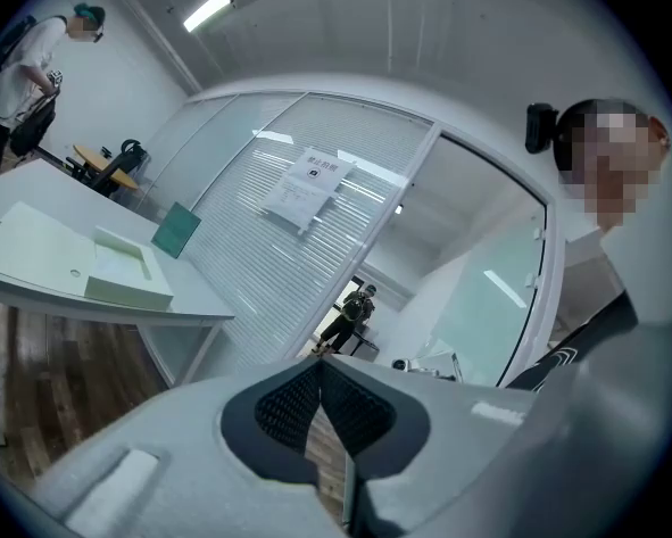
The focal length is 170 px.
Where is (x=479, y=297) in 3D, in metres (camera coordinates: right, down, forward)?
(1.136, 0.220, 1.150)

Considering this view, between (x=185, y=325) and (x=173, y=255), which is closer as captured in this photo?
(x=185, y=325)

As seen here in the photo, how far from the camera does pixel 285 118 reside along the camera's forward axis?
3.495 feet

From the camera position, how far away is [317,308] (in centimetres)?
71.7

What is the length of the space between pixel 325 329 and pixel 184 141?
12.035ft

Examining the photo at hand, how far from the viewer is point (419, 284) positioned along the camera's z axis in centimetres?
334.6

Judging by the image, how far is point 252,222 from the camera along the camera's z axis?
866 mm

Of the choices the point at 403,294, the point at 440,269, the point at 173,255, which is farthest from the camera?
the point at 403,294

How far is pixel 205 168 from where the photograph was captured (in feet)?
3.511

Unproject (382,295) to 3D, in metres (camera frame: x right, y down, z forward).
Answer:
(1.024, 0.571, 3.700)

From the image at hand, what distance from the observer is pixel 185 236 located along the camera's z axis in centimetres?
71.0

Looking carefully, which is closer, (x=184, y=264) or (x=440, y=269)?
(x=184, y=264)

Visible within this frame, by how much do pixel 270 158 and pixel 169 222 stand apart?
0.718 metres

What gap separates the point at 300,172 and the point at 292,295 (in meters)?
0.677

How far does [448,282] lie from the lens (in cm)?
191.4

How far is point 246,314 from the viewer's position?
2.479 feet

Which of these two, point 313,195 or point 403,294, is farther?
point 403,294

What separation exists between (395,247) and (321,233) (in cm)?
331.3

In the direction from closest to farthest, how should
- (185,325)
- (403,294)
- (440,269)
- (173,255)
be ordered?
1. (185,325)
2. (173,255)
3. (440,269)
4. (403,294)

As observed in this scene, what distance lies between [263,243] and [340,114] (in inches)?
43.41

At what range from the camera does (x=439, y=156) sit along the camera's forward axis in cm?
210.0

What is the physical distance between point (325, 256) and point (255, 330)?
485 millimetres

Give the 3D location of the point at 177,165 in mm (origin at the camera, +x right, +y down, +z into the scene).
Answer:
(-1586, -1075, 1185)
